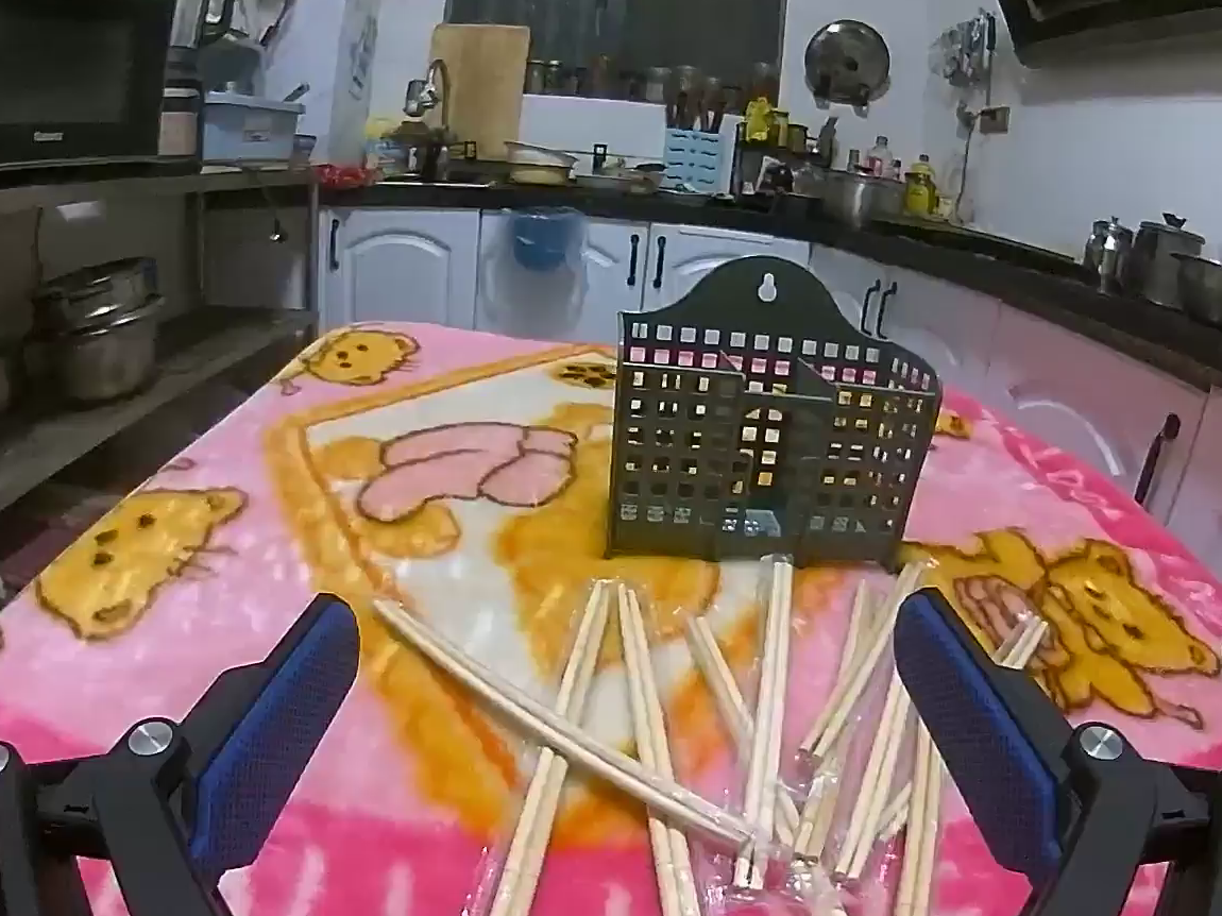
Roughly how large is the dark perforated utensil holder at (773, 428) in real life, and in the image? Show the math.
Real span: about 17.2 cm
Opposite edges: (770, 553), (783, 260)
Apparent span = sqrt((783 - 770)^2 + (553 - 260)^2) = 293 px
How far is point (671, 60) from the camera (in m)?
1.960
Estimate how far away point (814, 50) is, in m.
1.837
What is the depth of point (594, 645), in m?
0.273
